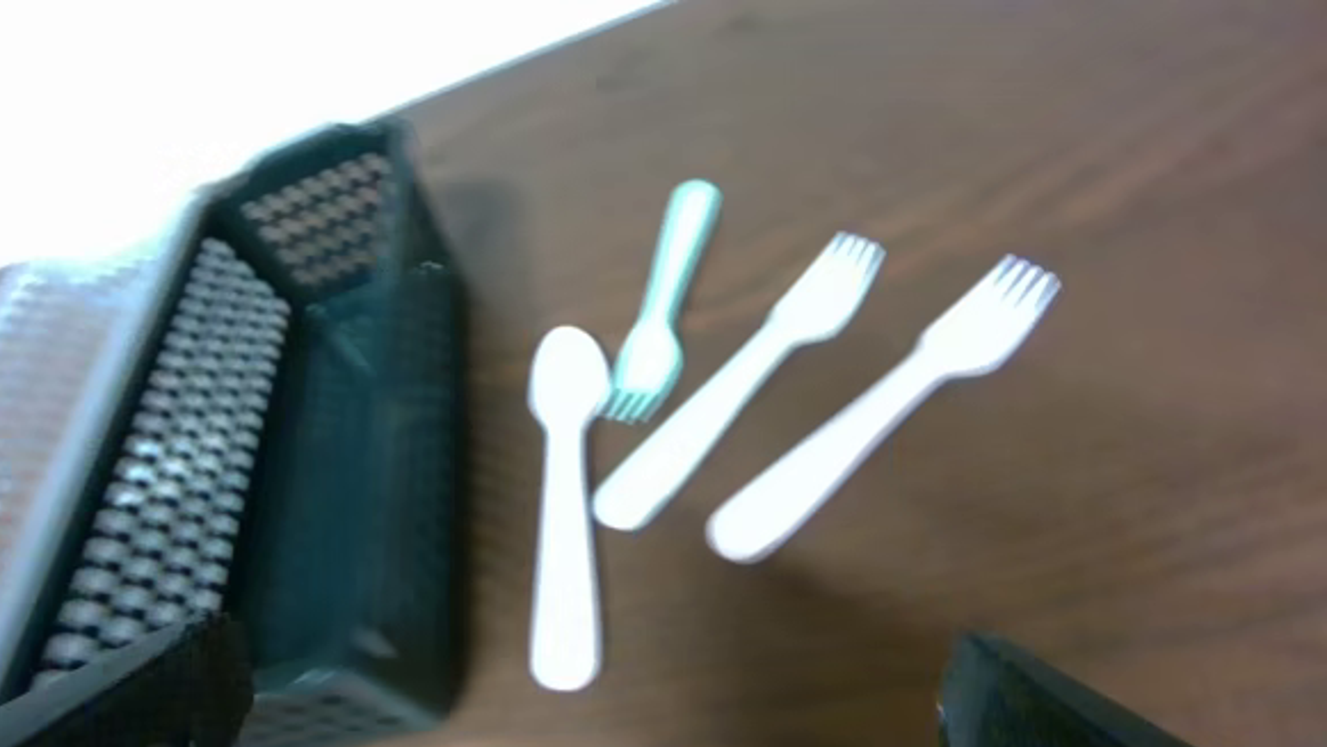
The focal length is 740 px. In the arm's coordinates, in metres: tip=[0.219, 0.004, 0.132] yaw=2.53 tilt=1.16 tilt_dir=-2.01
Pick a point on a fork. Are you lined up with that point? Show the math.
Fork: pixel (974, 334)
Where the gripper would land, going straight down: below the picture
Error right in the picture: about 0.098 m
Error up in the picture: about 0.172 m
Picture right, in the arm's axes = (cos(yaw), sin(yaw)) = (cos(2.53), sin(2.53)) = (-0.819, 0.574)
Picture up, in the arm's axes = (-sin(yaw), cos(yaw)) = (-0.574, -0.819)
Move = error right * picture right + error up * picture up = 0.098 * (-0.819, 0.574) + 0.172 * (-0.574, -0.819) = (-0.179, -0.085) m
Goal = tip + move = (0.219, 0.004) + (-0.179, -0.085) = (0.040, -0.081) m
Length of the move = sqrt((-0.179)^2 + (-0.085)^2) = 0.198 m
Lined up (within 0.02 m)? 0.198 >= 0.02, so no
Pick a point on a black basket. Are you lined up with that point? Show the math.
Black basket: pixel (268, 512)
Where the gripper would land, going straight down: below the picture
Error right in the picture: about -0.219 m
Error up in the picture: about 0.153 m
Picture right, in the arm's axes = (cos(yaw), sin(yaw)) = (cos(2.53), sin(2.53)) = (-0.819, 0.574)
Picture up, in the arm's axes = (-sin(yaw), cos(yaw)) = (-0.574, -0.819)
Move = error right * picture right + error up * picture up = -0.219 * (-0.819, 0.574) + 0.153 * (-0.574, -0.819) = (0.092, -0.251) m
Goal = tip + move = (0.219, 0.004) + (0.092, -0.251) = (0.311, -0.247) m
Length of the move = sqrt(0.092^2 + (-0.251)^2) = 0.267 m
Lined up (within 0.02 m)? 0.267 >= 0.02, so no
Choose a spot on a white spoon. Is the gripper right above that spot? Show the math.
White spoon: pixel (567, 368)
Where the gripper would land, going straight down: below the picture
Error right in the picture: about -0.068 m
Error up in the picture: about 0.200 m
Picture right, in the arm's axes = (cos(yaw), sin(yaw)) = (cos(2.53), sin(2.53)) = (-0.819, 0.574)
Picture up, in the arm's axes = (-sin(yaw), cos(yaw)) = (-0.574, -0.819)
Move = error right * picture right + error up * picture up = -0.068 * (-0.819, 0.574) + 0.200 * (-0.574, -0.819) = (-0.059, -0.203) m
Goal = tip + move = (0.219, 0.004) + (-0.059, -0.203) = (0.160, -0.199) m
Length of the move = sqrt((-0.059)^2 + (-0.203)^2) = 0.211 m
Lined up (within 0.02 m)? 0.211 >= 0.02, so no
